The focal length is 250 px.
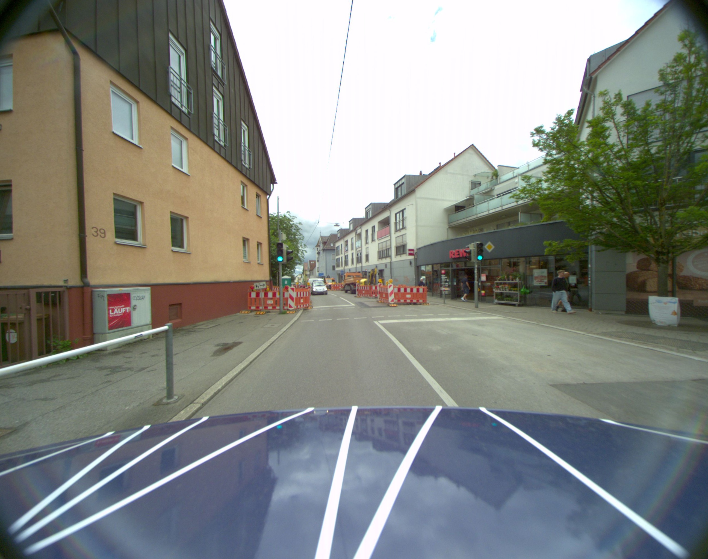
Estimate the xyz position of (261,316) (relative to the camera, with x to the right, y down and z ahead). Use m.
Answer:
(-4.30, 1.56, 11.35)

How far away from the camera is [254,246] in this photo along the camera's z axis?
44.8ft

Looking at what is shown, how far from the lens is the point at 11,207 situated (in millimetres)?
5264

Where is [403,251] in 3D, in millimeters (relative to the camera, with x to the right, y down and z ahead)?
(5338, -3448, 27588)

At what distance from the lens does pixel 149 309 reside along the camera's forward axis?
6.91m

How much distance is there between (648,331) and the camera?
736 centimetres

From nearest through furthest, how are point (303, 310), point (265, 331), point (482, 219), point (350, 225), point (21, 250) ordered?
point (21, 250)
point (265, 331)
point (303, 310)
point (482, 219)
point (350, 225)

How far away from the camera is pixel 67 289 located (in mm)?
5241

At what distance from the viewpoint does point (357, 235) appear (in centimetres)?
4495

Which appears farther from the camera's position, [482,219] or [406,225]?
[406,225]

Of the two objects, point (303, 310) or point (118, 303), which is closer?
point (118, 303)

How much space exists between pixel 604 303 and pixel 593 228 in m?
5.07

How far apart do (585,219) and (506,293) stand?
6.10 metres

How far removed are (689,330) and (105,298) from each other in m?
15.9

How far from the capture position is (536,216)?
1864 centimetres

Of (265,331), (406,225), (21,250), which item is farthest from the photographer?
(406,225)

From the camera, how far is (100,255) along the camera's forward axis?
585 cm

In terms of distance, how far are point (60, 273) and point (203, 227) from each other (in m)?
4.61

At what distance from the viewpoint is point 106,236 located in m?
5.99

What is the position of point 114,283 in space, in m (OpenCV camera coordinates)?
(-5.96, 0.03, 6.15)

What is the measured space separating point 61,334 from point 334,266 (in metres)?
64.4

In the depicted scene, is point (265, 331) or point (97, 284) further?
point (265, 331)

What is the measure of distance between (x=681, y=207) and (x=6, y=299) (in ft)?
60.0
